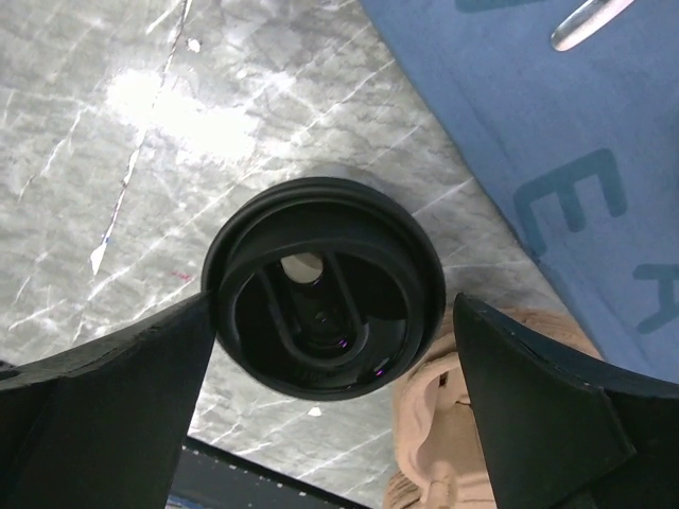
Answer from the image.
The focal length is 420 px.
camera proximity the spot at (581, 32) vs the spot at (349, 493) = spot at (581, 32)
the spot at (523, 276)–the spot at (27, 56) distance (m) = 0.294
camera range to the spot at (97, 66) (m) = 0.208
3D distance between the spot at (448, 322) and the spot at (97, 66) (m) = 0.219
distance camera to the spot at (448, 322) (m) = 0.209
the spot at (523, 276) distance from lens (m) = 0.252
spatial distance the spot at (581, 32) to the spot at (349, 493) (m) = 0.352
